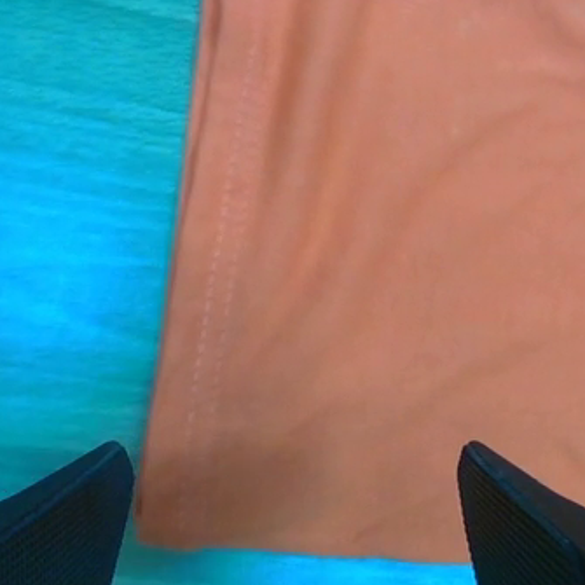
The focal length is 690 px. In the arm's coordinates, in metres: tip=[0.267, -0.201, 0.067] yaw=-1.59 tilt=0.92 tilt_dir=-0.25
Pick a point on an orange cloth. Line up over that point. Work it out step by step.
Orange cloth: pixel (529, 201)
Spot straight below the gripper: (245, 442)
Offset right in the image ≈ 0.095 m
Offset up in the image ≈ 0.078 m
Image right, in the arm's axes = (cos(yaw), sin(yaw)) = (cos(-1.59), sin(-1.59)) = (-0.019, -1.000)
Image up, in the arm's axes = (-sin(yaw), cos(yaw)) = (1.000, -0.019)
Move = offset right · image right + offset up · image up = 0.095 · (-0.019, -1.000) + 0.078 · (1.000, -0.019) = (0.076, -0.096) m
Goal = tip + move = (0.267, -0.201) + (0.076, -0.096) = (0.343, -0.297) m
Length of the move = √(0.076² + (-0.096)²) = 0.122 m
Lined up already (within 0.02 m)? 0.122 ≥ 0.02, so no
